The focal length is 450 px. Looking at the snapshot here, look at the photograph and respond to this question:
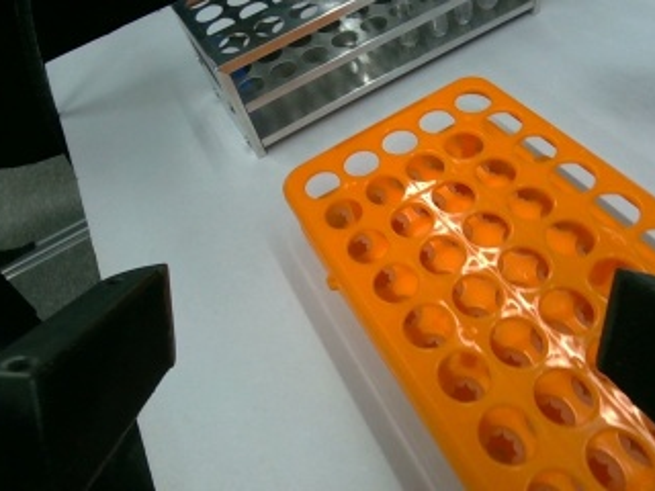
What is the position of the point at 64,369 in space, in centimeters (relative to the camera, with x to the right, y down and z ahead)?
(-3.6, 1.7, 6.1)

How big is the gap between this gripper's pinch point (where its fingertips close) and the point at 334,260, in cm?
8.1

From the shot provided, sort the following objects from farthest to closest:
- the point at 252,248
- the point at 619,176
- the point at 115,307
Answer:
the point at 252,248
the point at 619,176
the point at 115,307

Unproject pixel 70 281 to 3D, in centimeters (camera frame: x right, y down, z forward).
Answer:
(-68.6, 9.6, 120.4)

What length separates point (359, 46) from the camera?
0.288 metres

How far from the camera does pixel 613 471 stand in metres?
0.130

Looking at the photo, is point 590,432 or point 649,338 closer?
point 649,338

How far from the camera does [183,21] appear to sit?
0.295 m

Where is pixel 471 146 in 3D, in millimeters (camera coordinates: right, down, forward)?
(71, -49, 217)

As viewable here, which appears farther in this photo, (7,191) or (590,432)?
(7,191)

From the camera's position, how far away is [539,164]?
0.638 feet

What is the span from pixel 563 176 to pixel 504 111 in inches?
1.91

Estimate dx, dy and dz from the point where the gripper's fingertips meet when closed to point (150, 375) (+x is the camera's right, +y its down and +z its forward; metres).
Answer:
(-0.045, 0.018, -0.029)

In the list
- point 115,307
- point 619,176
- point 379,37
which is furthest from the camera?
point 379,37

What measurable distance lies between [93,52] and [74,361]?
49.1cm

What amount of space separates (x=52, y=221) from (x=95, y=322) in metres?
1.512

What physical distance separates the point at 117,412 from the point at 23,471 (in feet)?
0.053

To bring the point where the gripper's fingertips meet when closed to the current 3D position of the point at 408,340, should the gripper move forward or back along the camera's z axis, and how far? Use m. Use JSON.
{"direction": "forward", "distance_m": 0.052}

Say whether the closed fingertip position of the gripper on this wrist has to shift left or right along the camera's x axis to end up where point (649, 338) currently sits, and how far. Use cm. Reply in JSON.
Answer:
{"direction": "right", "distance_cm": 4.4}

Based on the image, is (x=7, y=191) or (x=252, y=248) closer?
(x=252, y=248)

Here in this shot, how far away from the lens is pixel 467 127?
0.711 ft

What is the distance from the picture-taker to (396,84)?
0.324 meters

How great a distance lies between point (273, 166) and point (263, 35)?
8.2 centimetres

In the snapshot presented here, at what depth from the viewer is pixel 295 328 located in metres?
0.233

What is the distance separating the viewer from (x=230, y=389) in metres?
0.222

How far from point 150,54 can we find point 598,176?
0.406 m

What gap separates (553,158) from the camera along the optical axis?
194mm
